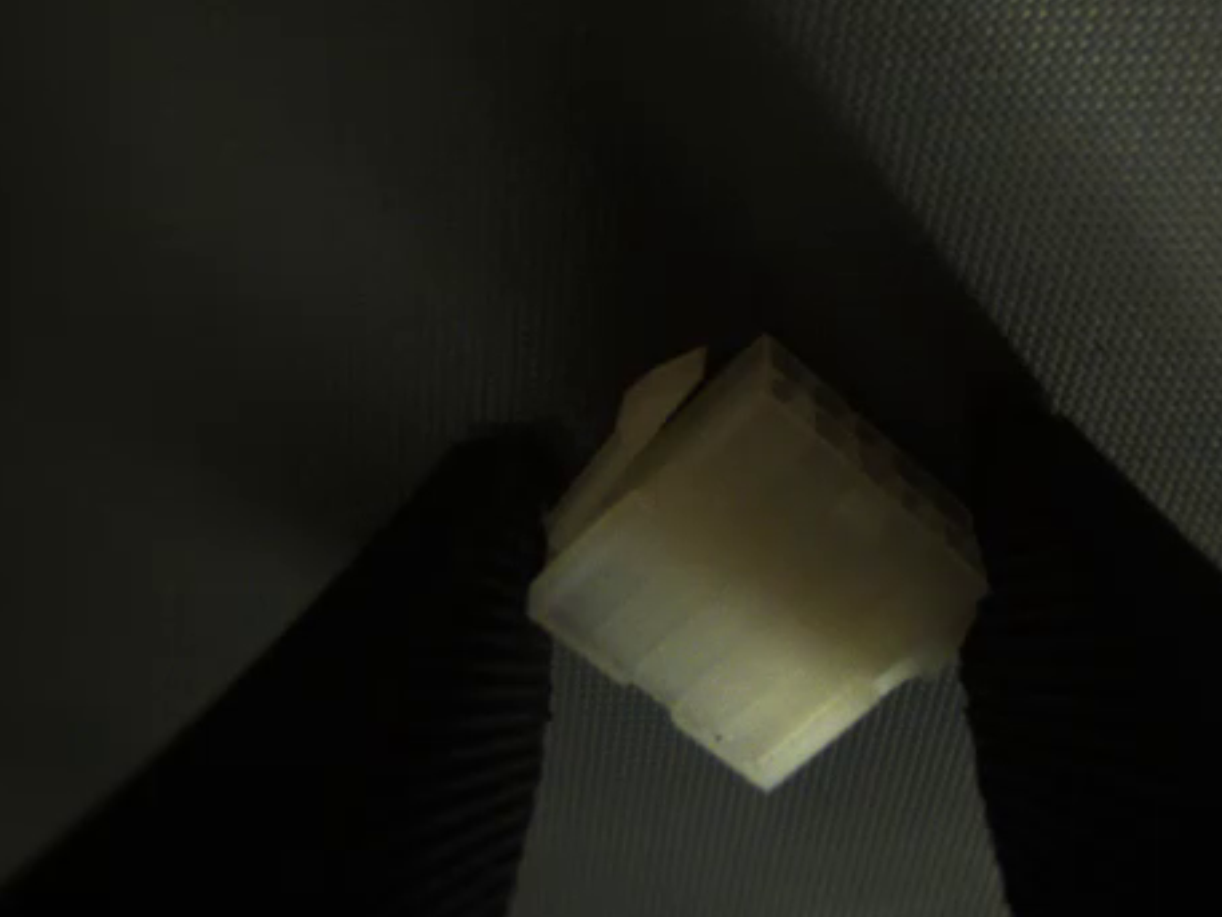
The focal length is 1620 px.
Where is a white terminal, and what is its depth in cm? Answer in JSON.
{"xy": [758, 589], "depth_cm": 11.7}
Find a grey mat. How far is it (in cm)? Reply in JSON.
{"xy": [1100, 54], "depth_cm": 11.8}
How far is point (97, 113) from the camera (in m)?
0.118
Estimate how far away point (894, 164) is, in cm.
12.1
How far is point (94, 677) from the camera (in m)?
0.136
